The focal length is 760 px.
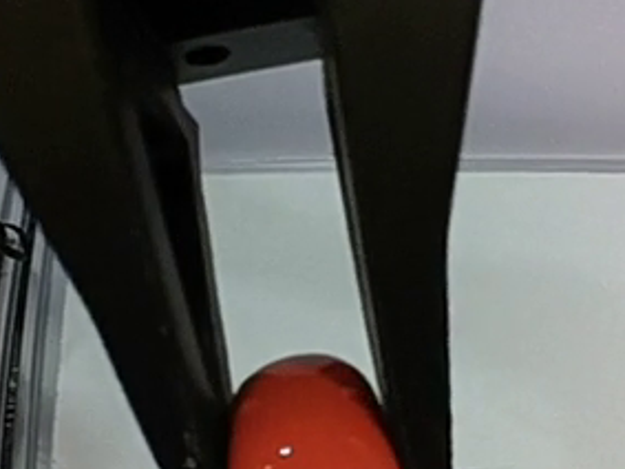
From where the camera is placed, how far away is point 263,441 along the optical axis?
0.081m

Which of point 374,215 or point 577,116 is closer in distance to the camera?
point 374,215

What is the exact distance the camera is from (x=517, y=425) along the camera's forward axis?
0.504m

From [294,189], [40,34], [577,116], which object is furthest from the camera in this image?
[577,116]

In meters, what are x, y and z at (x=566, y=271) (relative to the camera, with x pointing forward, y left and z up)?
(0.603, -0.211, -0.030)

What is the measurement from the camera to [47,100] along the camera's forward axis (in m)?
0.072

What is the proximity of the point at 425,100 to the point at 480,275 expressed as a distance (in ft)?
1.751

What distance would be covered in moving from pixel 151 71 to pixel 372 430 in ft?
0.187

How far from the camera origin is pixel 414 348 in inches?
3.19

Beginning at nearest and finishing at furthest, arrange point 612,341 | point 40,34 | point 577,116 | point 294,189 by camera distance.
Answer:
point 40,34 → point 612,341 → point 294,189 → point 577,116

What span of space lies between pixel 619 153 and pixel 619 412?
361mm

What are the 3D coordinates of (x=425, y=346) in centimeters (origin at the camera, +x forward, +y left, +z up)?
(8.1, -1.2, -1.2)

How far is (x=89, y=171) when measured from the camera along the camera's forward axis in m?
0.075

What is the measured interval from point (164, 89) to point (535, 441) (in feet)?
1.492

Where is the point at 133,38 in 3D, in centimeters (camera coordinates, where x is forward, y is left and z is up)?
(9.2, 2.3, 2.5)

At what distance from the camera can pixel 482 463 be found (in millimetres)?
482

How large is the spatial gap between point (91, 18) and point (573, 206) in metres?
0.638

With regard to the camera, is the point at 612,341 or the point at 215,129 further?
the point at 215,129

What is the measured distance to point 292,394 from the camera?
85 millimetres

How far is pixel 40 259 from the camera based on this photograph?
56.2cm

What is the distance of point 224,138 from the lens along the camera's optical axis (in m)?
0.679

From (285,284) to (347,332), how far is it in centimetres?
6.2

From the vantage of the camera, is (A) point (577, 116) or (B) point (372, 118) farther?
(A) point (577, 116)
